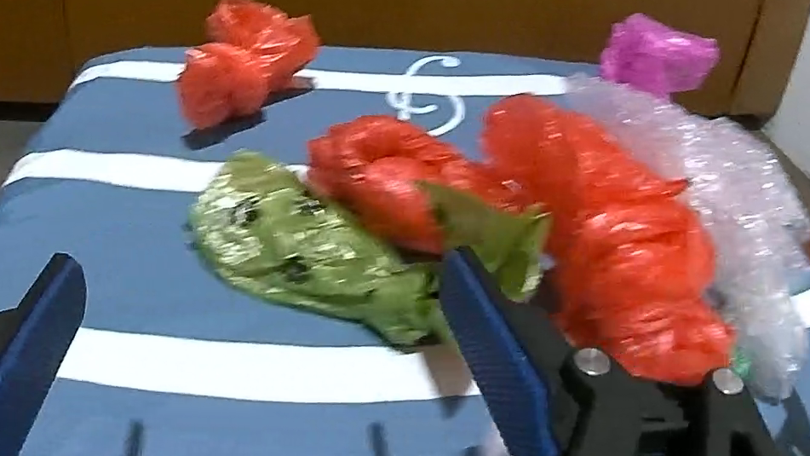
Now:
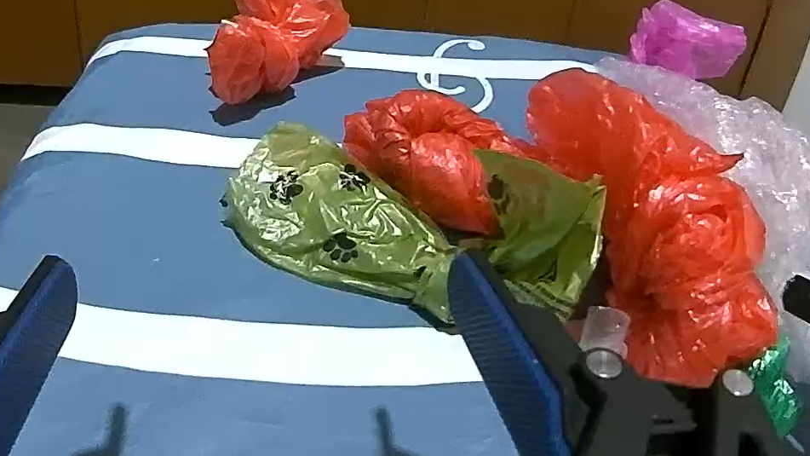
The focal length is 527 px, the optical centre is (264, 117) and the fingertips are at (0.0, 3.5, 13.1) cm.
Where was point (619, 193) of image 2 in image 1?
[563, 219]
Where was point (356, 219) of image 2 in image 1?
[311, 243]
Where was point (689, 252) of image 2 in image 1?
[624, 282]
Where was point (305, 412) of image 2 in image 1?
[277, 427]
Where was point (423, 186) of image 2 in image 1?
[377, 210]
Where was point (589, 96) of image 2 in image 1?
[535, 124]
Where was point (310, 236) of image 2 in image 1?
[266, 259]
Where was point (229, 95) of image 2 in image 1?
[198, 120]
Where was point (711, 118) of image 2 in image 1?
[677, 139]
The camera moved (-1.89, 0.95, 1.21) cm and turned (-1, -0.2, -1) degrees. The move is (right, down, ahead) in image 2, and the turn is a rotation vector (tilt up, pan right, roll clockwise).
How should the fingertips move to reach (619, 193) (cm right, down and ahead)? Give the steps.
Same point in image 1: (563, 219)
Lens distortion: too large to triangulate
Estimated depth: about 16.0 cm
Right of the camera: about 13.0 cm
Down from the camera: about 2.8 cm
Offset = (right, down, depth) - fingertips = (13.0, 2.8, 16.0) - (0.0, 3.5, 13.1) = (13.0, -0.7, 2.9) cm
Is that point where the fingertips would close? no
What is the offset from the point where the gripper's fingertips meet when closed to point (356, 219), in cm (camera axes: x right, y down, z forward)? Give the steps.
Same point in image 1: (311, 243)
Lens distortion: small
With the camera's turn undone = (311, 243) rotated by (1, 0.2, 1) degrees = (311, 234)
Disparity in x = 311 - 356 = -45 px
Pixels from centre = 311 - 264 = 47 px
Depth = (focal length * move right - pixels from centre * move ahead) / disparity = (527 * (-1.89) - 47 * 1.21) / (-45) = (-996.03 - 56.87) / (-45) = -1052.9 / (-45) = 23.4 cm
Right of the camera: about 4.2 cm
Down from the camera: about 4.6 cm
Offset = (right, down, depth) - fingertips = (4.2, 4.6, 23.4) - (0.0, 3.5, 13.1) = (4.2, 1.1, 10.3) cm
Is that point where the fingertips would close? no
